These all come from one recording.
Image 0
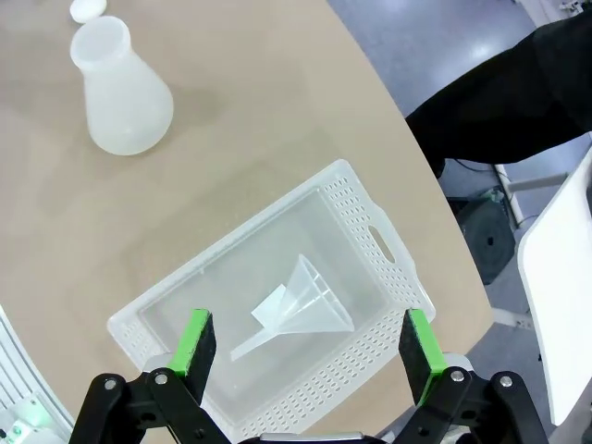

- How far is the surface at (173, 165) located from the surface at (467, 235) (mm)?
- 982 mm.
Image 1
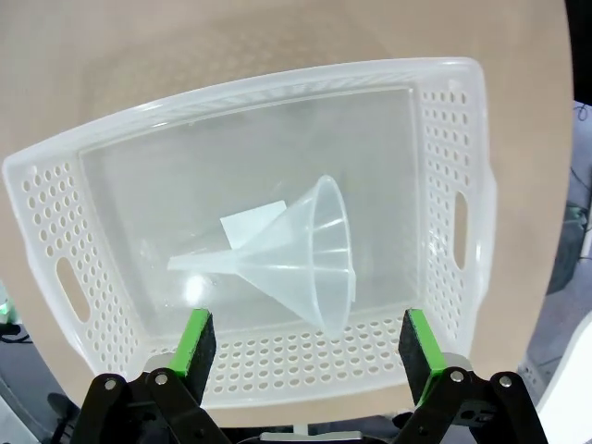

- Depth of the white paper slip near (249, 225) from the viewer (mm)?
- 253 mm.
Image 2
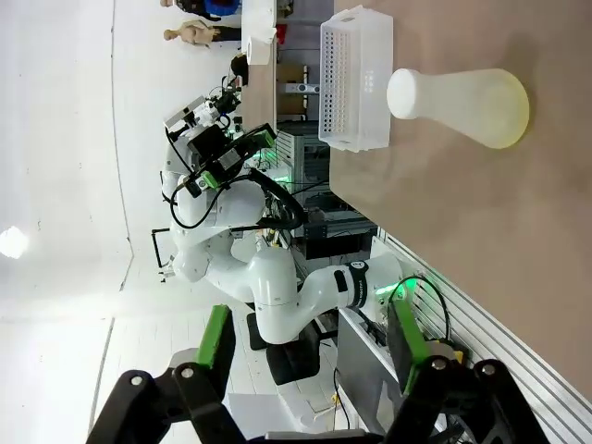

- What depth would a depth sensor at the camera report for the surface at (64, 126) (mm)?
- 3695 mm.
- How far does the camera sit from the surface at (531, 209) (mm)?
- 340 mm.
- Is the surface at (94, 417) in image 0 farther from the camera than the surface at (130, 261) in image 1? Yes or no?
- No.
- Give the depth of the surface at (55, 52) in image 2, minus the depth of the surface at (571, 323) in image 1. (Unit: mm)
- 1836 mm.
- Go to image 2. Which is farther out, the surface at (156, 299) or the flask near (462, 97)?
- The surface at (156, 299).
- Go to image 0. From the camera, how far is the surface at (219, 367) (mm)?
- 363 mm.
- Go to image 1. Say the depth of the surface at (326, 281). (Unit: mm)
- 266 mm.
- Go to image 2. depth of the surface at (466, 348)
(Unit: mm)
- 634 mm.
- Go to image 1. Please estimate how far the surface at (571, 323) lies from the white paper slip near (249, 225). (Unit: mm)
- 2165 mm.
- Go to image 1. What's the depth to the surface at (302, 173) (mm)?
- 240 mm.
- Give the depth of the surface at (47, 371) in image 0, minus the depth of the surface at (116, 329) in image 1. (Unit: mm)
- 53 mm.
